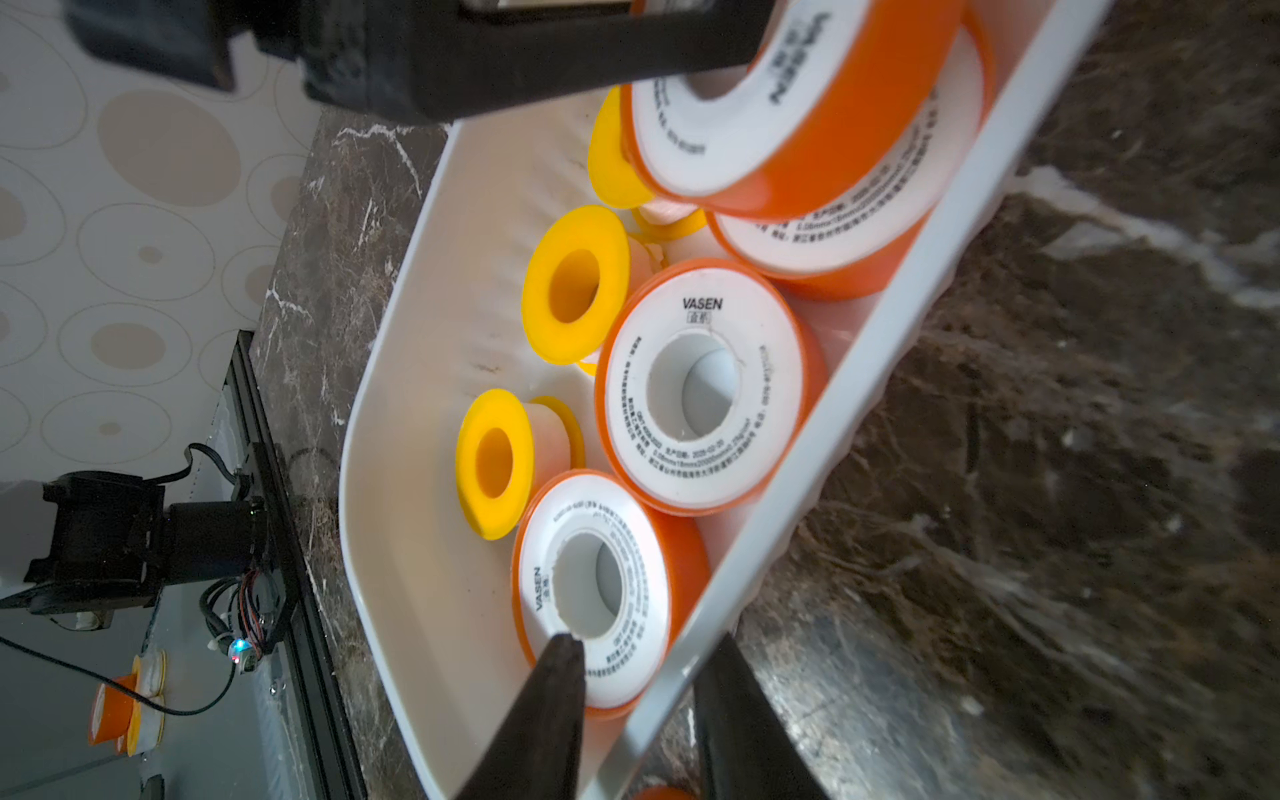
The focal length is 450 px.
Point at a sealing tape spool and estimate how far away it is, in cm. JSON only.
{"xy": [713, 371], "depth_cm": 14.7}
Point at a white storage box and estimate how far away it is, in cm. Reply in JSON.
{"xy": [429, 576], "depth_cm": 17.8}
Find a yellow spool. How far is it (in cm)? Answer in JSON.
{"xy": [517, 440], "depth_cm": 17.7}
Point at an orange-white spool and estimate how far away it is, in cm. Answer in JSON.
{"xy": [762, 151], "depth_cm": 8.1}
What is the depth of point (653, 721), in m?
0.084
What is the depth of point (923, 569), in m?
0.117
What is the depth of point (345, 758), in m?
0.285
